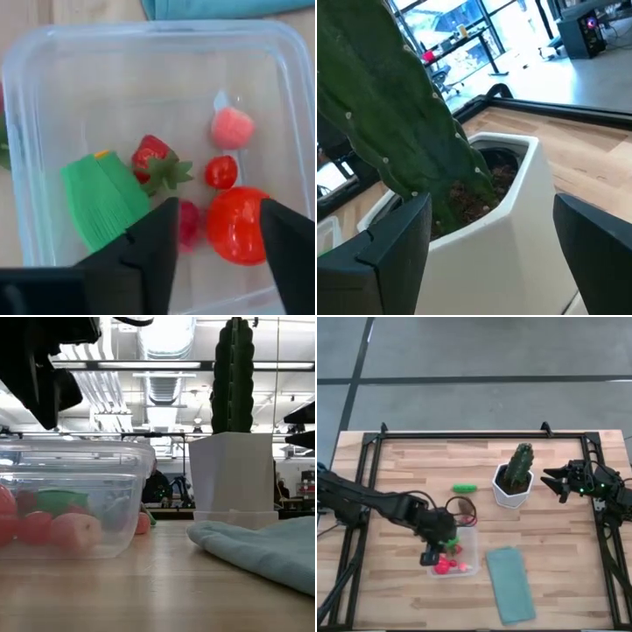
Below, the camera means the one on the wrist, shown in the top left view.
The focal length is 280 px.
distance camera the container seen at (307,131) roughly 23.7 cm
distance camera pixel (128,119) roughly 21.9 cm
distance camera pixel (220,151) roughly 22.6 cm
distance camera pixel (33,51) roughly 21.4 cm
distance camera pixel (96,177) roughly 16.7 cm
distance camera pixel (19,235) roughly 20.4 cm
